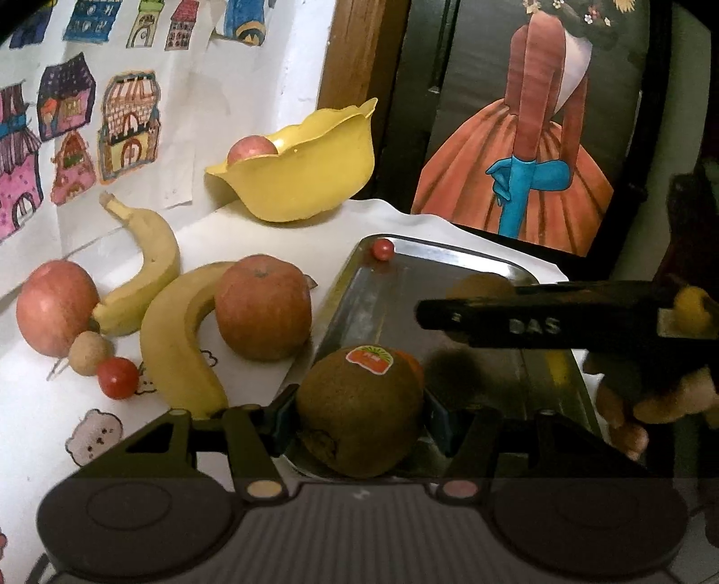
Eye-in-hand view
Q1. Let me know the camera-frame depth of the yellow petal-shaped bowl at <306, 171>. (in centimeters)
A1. 31 cm or so.

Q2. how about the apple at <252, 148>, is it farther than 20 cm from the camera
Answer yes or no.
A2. Yes.

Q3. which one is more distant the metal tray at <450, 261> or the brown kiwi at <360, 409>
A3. Farther: the metal tray

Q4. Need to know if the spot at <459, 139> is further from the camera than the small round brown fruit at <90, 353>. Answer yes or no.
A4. Yes.

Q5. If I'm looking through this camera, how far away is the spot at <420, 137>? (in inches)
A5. Roughly 27 in.

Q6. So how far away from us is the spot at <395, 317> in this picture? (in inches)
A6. The spot at <395, 317> sits about 11 in away.

